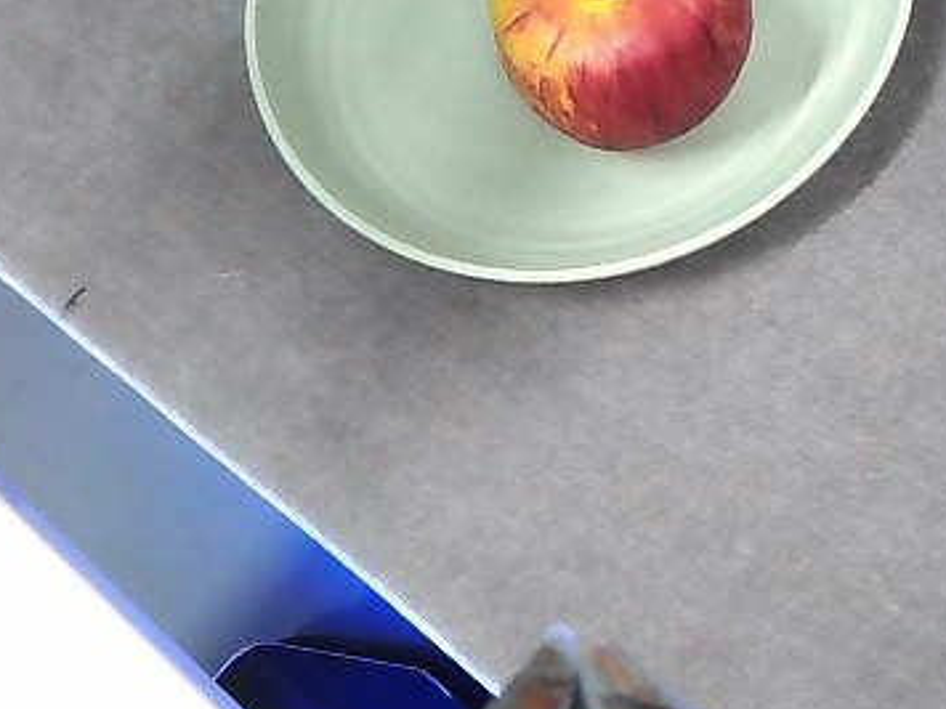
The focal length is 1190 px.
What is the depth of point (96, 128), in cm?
39.4
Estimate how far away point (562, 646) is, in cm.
12.8
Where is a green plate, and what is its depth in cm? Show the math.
Position in the image: (394, 118)
Endpoints: (248, 43), (899, 43)
Span in the image = 899 - 248 = 651 px
Physical span ~ 19.1 cm
Distance = focal length * physical span / span in the image = 1190 * 19.1 / 651 = 34.9 cm
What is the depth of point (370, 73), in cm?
38.4
